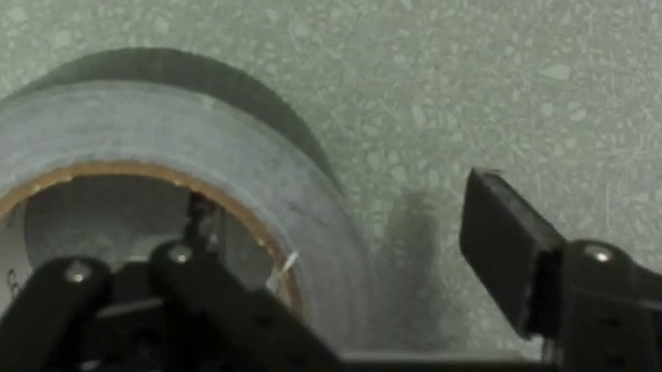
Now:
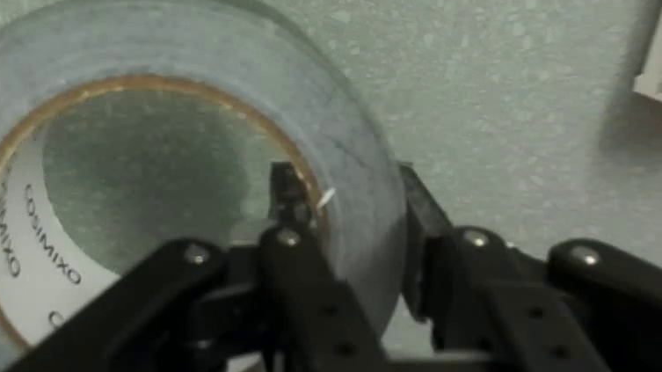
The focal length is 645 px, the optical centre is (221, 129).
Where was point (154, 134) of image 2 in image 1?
hidden
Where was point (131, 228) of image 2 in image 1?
hidden
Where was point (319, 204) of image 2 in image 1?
moved
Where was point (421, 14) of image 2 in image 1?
out of view
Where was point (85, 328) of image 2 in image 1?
on the gripper
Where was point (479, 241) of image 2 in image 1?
on the gripper
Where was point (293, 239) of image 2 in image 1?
on the gripper
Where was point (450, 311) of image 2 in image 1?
on the gripper
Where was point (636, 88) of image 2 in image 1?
out of view
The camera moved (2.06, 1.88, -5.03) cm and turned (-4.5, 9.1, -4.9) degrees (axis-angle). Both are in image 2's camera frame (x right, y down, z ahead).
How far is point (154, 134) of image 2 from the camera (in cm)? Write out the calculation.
Match in image 1: hidden, so can't triangulate
Depth: about 25.1 cm
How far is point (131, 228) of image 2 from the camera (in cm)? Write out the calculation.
Match in image 1: hidden, so can't triangulate
Depth: about 26.3 cm
